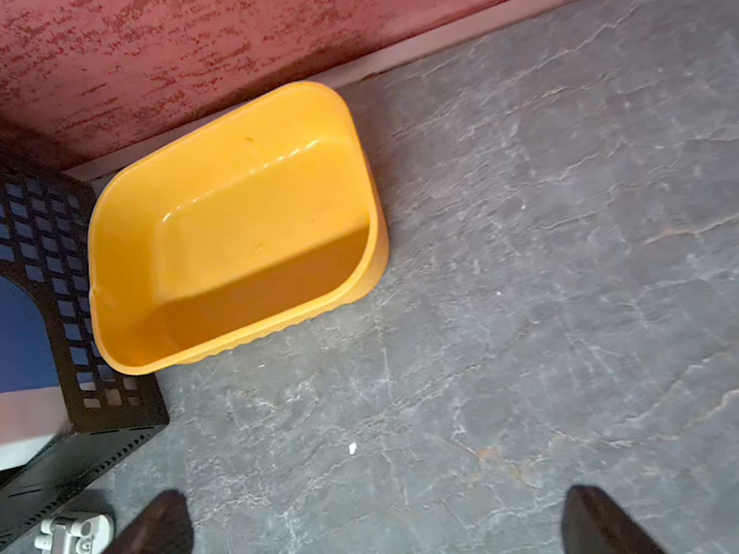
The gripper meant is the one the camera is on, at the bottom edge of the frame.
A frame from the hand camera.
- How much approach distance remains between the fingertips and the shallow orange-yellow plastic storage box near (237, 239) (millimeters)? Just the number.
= 325
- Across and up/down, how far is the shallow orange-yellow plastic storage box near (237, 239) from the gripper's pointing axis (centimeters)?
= left: 12.6; down: 10.2
